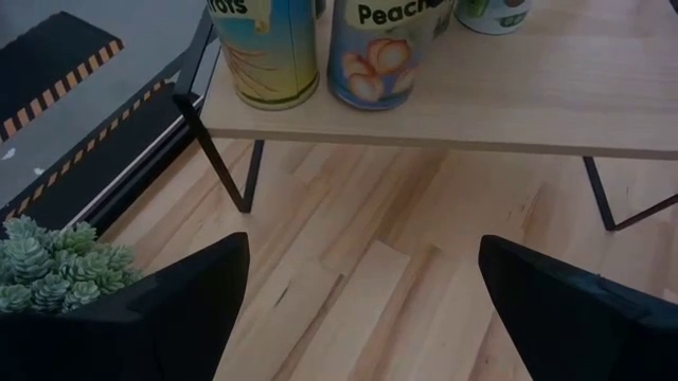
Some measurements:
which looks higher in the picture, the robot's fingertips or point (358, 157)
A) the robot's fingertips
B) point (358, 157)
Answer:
B)
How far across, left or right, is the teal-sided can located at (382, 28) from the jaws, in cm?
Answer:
1.4 centimetres to the right.
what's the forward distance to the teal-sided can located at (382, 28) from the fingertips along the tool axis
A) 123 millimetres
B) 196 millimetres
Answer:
A)
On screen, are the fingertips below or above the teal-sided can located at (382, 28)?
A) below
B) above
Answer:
A)
